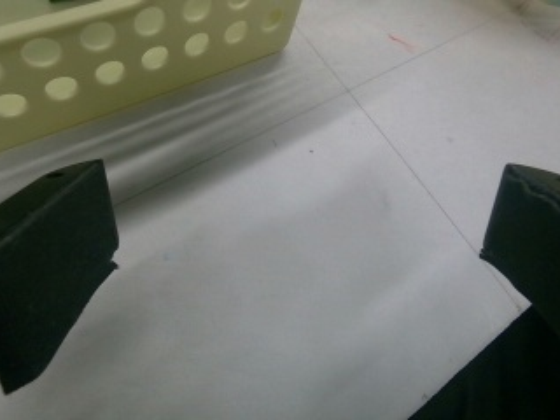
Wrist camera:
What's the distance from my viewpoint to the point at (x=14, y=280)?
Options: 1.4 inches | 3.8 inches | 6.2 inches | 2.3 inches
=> 2.3 inches
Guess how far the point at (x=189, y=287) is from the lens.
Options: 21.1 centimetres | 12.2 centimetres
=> 12.2 centimetres
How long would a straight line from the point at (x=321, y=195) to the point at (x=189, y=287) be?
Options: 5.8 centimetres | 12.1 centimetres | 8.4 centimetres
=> 5.8 centimetres
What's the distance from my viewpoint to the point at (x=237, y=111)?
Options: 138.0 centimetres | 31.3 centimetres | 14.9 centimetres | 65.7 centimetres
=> 14.9 centimetres
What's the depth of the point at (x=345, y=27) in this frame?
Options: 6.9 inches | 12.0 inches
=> 6.9 inches
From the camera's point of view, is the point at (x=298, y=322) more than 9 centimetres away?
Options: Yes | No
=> Yes
